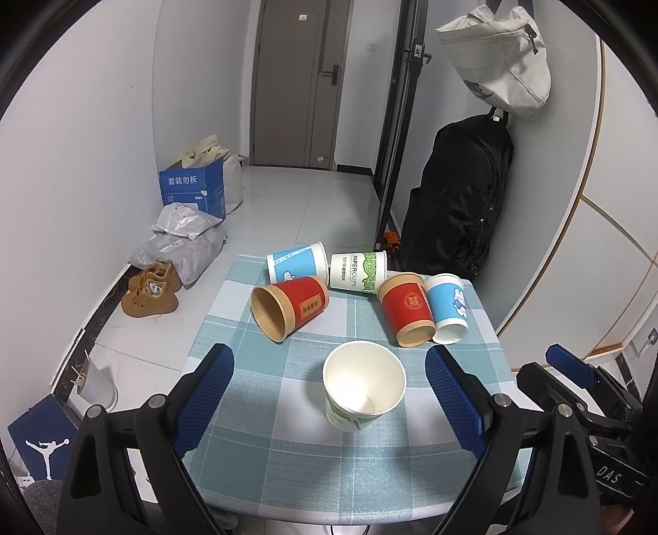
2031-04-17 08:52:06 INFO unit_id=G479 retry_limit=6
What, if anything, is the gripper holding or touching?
The gripper is not holding anything; its jaws are open.
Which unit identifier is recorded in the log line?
G479
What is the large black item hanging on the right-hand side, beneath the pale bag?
A black backpack
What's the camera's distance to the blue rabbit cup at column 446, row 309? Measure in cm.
About 30.8 cm
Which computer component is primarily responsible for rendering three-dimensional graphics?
The graphics processing unit (GPU)
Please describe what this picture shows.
An open gripper with blue pads is positioned over a small table with a checked cloth and several paper cups, in a white-walled hallway leading to a closed door.
